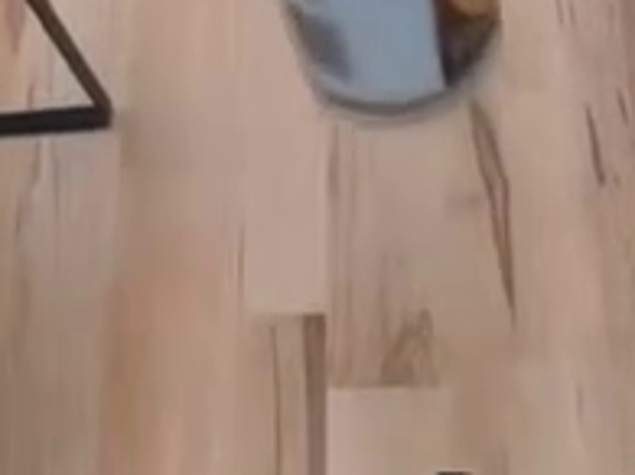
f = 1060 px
point (x=525, y=209) observed depth - 16.4 in.
distance point (x=236, y=180) to point (x=154, y=323) - 2.7 in.
point (x=154, y=323) depth value - 16.4 in.
d(point (x=574, y=219), point (x=102, y=213)) - 7.5 in.
